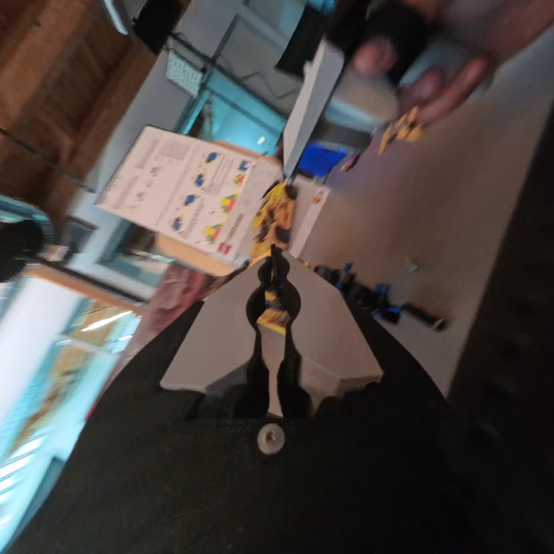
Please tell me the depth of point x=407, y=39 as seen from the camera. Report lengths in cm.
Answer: Estimated at 12.7 centimeters.
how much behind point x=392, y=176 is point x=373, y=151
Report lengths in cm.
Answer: My estimate is 10.0 centimeters.
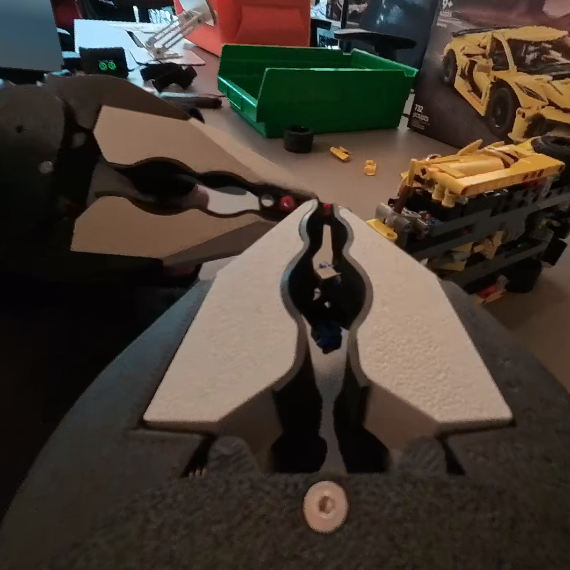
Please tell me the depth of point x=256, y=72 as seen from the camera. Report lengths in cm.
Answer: Estimated at 68.5 centimeters.
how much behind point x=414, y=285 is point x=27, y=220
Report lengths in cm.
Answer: My estimate is 8.0 centimeters.
